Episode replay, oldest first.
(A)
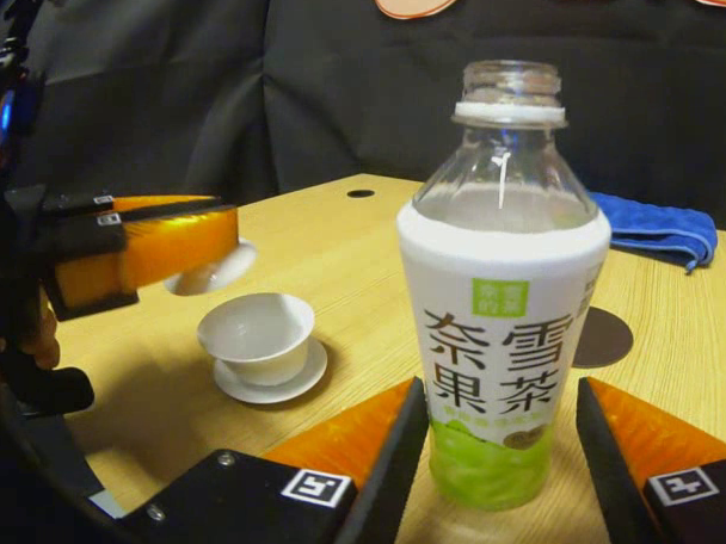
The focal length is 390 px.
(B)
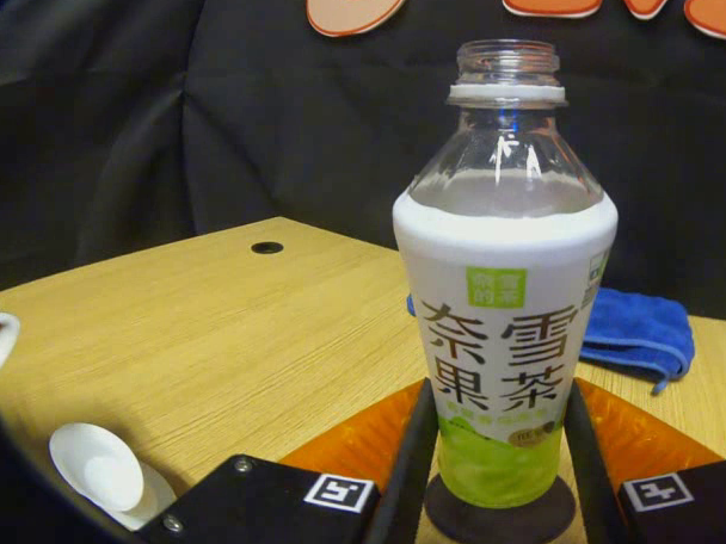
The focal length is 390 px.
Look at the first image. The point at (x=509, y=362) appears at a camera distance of 0.092 m.
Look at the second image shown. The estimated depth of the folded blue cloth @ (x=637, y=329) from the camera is 0.309 m.
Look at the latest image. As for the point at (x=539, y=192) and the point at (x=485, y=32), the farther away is the point at (x=485, y=32).
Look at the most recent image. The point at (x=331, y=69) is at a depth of 0.560 m.
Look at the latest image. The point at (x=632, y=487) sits 0.060 m from the camera.
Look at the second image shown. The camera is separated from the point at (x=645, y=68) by 0.296 m.
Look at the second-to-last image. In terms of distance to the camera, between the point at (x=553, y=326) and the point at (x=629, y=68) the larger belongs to the point at (x=629, y=68).
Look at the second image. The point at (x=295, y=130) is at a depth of 0.655 m.
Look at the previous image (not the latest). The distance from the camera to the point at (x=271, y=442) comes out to 0.230 m.
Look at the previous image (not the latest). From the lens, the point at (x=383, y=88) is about 0.644 m away.
